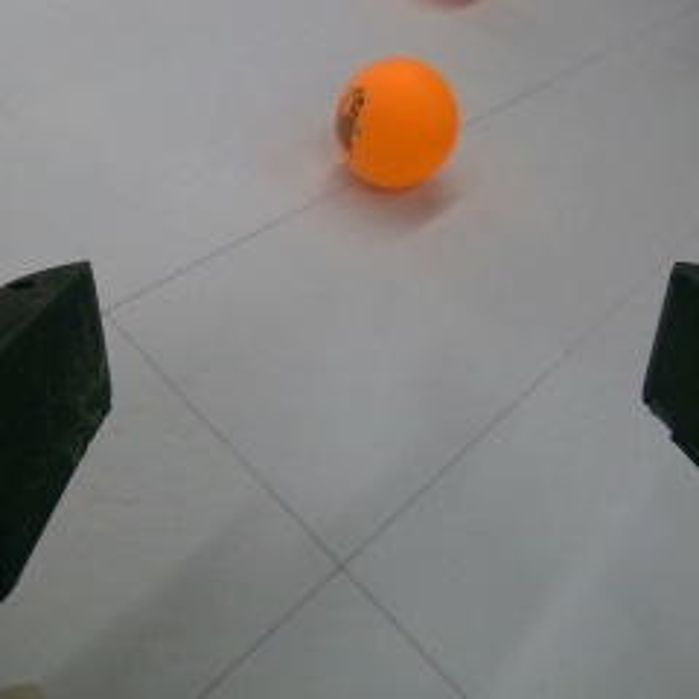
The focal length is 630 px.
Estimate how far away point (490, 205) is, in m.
0.22
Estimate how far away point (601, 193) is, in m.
0.23
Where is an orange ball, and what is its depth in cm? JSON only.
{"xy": [394, 117], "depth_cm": 18.8}
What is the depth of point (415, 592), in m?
0.13
